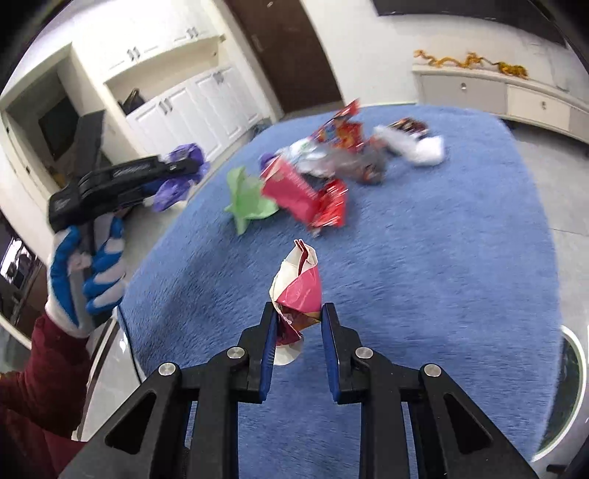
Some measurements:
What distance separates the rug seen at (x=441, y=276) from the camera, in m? 0.151 m
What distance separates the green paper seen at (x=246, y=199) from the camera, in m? 0.271 m
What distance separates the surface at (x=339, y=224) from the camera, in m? 0.208 m
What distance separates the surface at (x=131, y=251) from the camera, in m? 1.751 m
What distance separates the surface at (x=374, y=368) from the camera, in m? 0.067 m
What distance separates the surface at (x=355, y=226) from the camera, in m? 0.220 m
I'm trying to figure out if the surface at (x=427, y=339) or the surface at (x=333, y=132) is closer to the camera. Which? the surface at (x=427, y=339)
